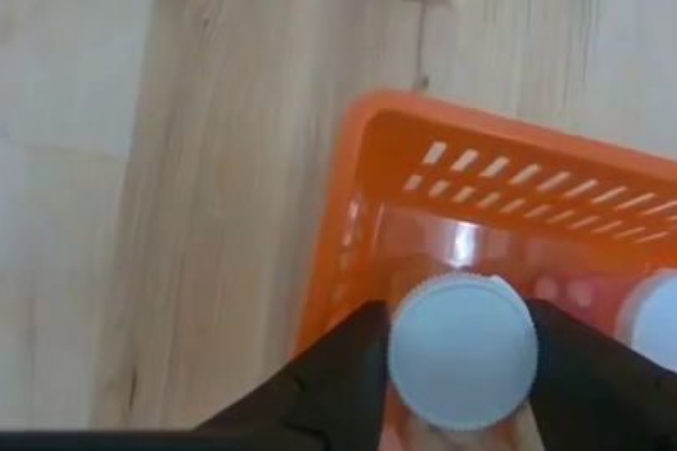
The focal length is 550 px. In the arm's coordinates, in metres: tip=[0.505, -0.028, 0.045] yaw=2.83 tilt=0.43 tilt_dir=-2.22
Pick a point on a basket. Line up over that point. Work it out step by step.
Basket: pixel (471, 188)
Going straight down, the gripper lands at: (457, 320)
Error right in the picture ≈ 0.009 m
Error up in the picture ≈ 0.029 m
Picture right, in the arm's axes = (cos(yaw), sin(yaw)) = (cos(2.83), sin(2.83)) = (-0.952, 0.307)
Picture up, in the arm's axes = (-sin(yaw), cos(yaw)) = (-0.307, -0.952)
Move = error right × picture right + error up × picture up = 0.009 × (-0.952, 0.307) + 0.029 × (-0.307, -0.952) = (-0.017, -0.025) m
New position = tip + move = (0.505, -0.028) + (-0.017, -0.025) = (0.488, -0.053) m
Distance to move = √((-0.017)² + (-0.025)²) = 0.030 m
Already lined up (within 0.02 m)? 0.030 ≥ 0.02, so no
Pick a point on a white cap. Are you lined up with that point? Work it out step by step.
White cap: pixel (463, 333)
Going straight down, the gripper lands at: (457, 320)
Error right in the picture ≈ -0.003 m
Error up in the picture ≈ -0.001 m
Picture right, in the arm's axes = (cos(yaw), sin(yaw)) = (cos(2.83), sin(2.83)) = (-0.952, 0.307)
Picture up, in the arm's axes = (-sin(yaw), cos(yaw)) = (-0.307, -0.952)
Move = error right × picture right + error up × picture up = -0.003 × (-0.952, 0.307) + (-0.001) × (-0.307, -0.952) = (0.003, 0.000) m
New position = tip + move = (0.505, -0.028) + (0.003, 0.000) = (0.508, -0.028) m
Distance to move = √(0.003² + 0.000²) = 0.003 m
Lined up (within 0.02 m)? 0.003 < 0.02, so yes
